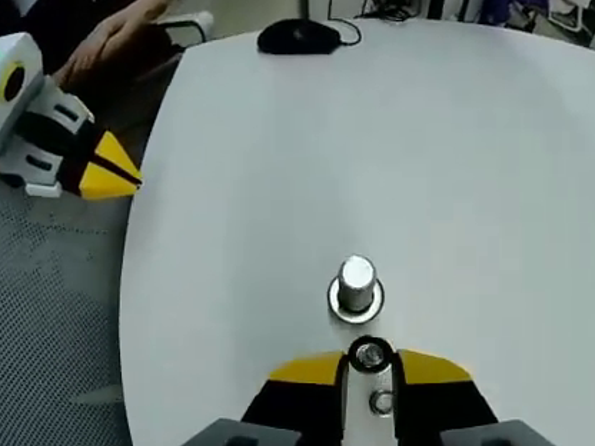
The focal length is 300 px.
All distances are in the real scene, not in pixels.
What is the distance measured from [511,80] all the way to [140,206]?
46.9 centimetres

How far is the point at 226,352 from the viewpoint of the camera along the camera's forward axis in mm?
198

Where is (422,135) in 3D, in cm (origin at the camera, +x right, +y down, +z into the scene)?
(11.8, -8.6, 26.3)

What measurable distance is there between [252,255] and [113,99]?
741 millimetres

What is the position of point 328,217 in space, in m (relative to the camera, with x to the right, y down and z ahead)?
(0.024, -0.004, 0.235)

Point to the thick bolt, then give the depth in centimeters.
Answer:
[353,286], 13.9 centimeters

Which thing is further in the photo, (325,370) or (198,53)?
(198,53)

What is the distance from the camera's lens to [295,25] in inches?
13.14

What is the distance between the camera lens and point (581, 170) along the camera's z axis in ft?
0.718

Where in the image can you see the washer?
(369, 356)

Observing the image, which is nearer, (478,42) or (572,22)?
(478,42)

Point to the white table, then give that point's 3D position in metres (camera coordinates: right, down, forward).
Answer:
[525,166], at (0.222, -0.057, 0.232)

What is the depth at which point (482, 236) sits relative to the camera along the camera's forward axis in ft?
0.682

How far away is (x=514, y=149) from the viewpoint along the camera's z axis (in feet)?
0.797

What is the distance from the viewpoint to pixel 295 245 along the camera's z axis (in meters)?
0.229

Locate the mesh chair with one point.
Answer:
(39,366)

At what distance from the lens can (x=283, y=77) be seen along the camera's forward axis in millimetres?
331

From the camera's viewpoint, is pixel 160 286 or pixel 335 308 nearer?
pixel 335 308

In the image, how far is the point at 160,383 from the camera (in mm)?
192

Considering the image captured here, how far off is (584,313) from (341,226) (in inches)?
8.93

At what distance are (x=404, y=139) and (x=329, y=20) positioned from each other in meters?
0.287
